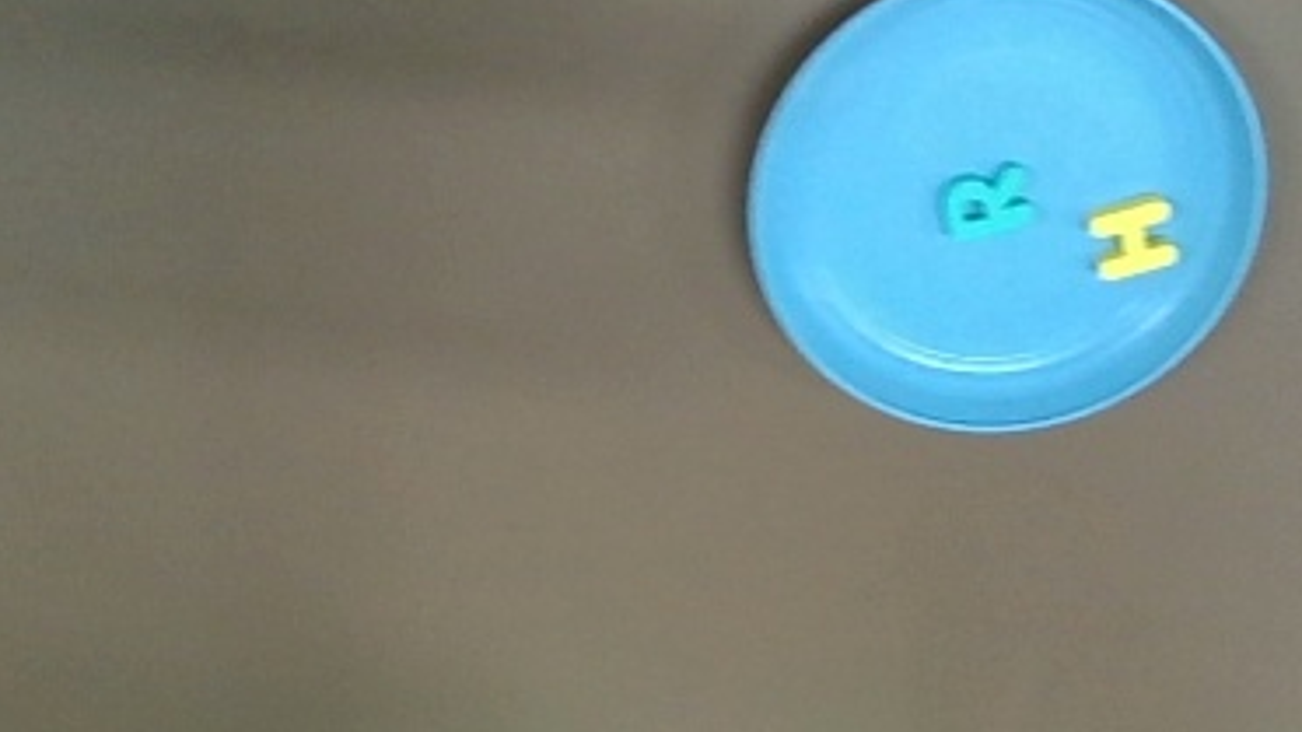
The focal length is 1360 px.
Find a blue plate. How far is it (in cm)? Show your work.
Position in the image: (1009, 183)
Endpoints: (750, 194), (1265, 194)
Size in pixels = 1265 − 750 = 515 px
Real size ≈ 19.7 cm
Distance from the camera = focal length × real size ÷ size in pixels = 1360 × 19.7 ÷ 515 = 52.0 cm
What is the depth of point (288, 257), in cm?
54.2
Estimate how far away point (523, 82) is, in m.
0.51
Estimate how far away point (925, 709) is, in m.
0.67
